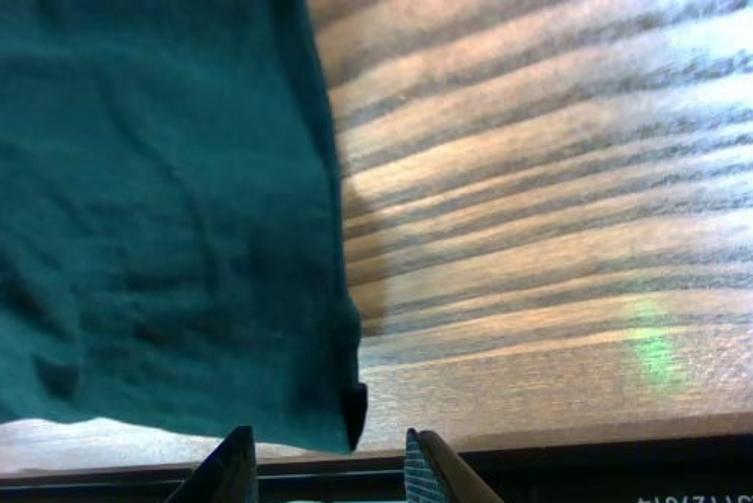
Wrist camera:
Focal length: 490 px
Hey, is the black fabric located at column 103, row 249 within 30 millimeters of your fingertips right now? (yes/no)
No

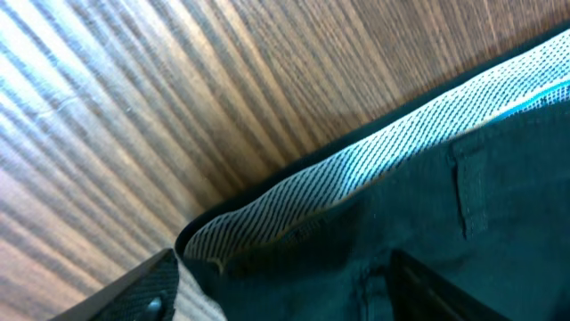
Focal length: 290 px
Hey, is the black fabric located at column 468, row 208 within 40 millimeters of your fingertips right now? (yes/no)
No

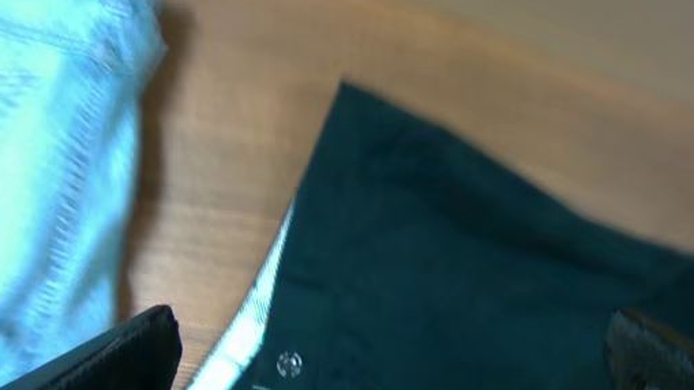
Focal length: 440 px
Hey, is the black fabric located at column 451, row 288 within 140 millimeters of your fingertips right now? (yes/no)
No

